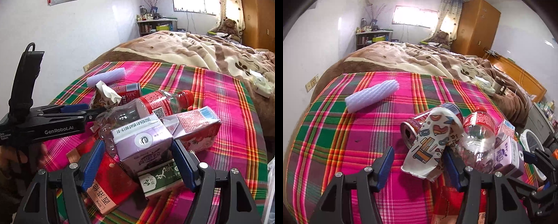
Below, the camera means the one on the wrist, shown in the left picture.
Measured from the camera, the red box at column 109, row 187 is 11.8 cm away.
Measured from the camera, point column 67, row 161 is 16.6 cm away.
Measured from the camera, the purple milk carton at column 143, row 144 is 10.3 cm away.
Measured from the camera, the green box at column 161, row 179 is 10.7 cm away.
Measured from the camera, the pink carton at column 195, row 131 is 11.7 cm away.
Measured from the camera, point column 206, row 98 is 22.1 cm away.
